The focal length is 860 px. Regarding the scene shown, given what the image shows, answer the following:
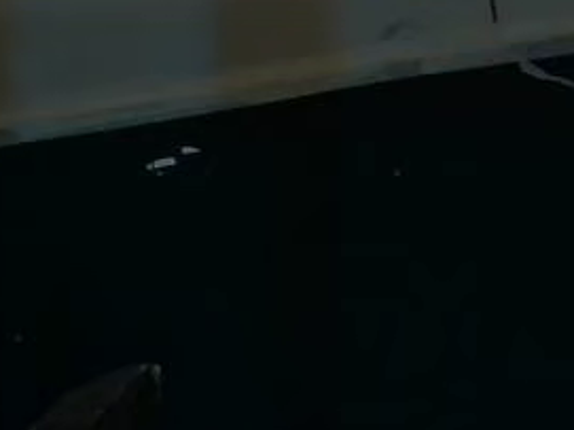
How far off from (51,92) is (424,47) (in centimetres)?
31.8

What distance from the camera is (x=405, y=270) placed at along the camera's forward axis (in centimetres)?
68.6

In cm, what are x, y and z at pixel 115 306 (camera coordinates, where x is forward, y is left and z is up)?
(71.1, 14.0, -7.5)

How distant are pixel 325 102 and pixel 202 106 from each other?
0.103 meters

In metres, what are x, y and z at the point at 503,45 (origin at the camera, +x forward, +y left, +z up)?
(0.715, -0.181, 0.141)

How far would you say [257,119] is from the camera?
28.64 inches

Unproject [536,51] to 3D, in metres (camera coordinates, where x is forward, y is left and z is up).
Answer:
(0.711, -0.209, 0.136)

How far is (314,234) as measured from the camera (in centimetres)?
70.2

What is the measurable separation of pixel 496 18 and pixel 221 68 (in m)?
0.234

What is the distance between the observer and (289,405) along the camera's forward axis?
0.677 m

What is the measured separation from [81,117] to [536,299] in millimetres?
409

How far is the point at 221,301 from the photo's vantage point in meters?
0.700

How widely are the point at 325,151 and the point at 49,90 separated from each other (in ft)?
0.794

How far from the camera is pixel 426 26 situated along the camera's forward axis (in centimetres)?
72.0

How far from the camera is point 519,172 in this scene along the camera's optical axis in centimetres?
69.5

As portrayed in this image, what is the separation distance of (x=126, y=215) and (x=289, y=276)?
5.82 inches

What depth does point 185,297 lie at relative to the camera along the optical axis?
705 mm

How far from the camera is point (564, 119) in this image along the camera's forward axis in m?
0.698
